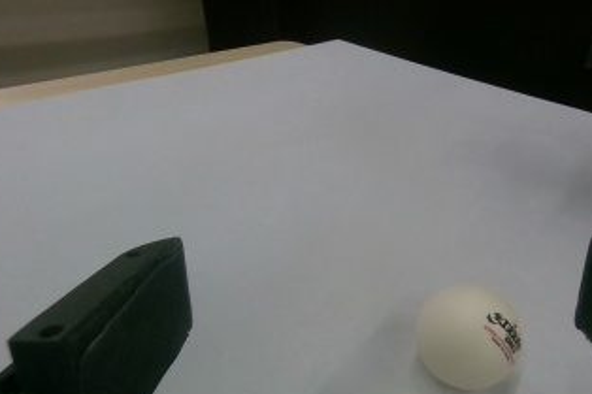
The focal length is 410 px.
### What would you say the width of the white ping-pong ball at pixel 466,325 is in centimeters? A rough figure will do. Don't use digits.
four centimetres

### how far away is the white ping-pong ball at pixel 466,325 from the camera in this shot
Answer in centimeters. A rough figure will do. Don't use digits.
fifteen centimetres

